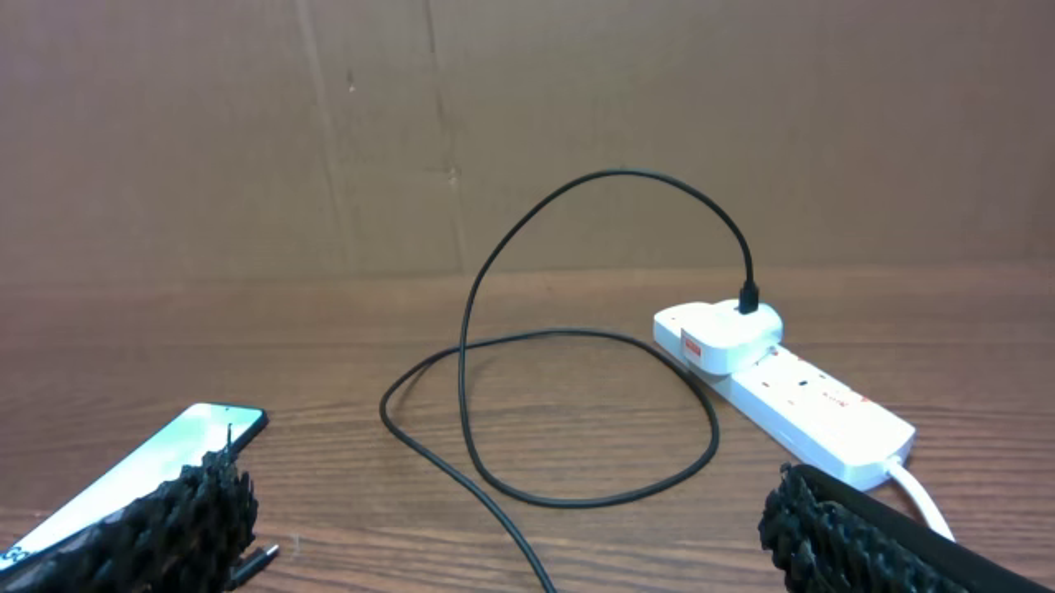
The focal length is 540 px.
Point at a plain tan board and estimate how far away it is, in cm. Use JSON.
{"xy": [398, 188], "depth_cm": 62.8}
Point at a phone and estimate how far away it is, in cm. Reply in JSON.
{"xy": [192, 435], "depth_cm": 40.2}
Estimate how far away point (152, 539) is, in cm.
6.9
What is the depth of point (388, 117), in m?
0.60
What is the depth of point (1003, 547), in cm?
27.2
